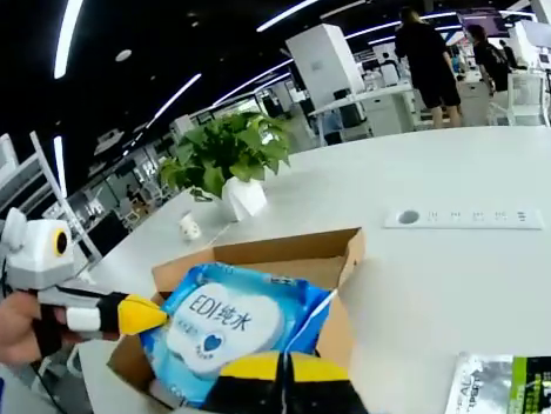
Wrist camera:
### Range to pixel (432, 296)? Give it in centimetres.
23.7

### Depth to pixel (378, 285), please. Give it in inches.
11.7

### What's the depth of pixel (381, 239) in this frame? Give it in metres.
0.378

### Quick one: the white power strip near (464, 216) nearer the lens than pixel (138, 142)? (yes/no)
yes

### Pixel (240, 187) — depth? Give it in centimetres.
67.0

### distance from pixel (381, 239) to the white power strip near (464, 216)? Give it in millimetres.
155

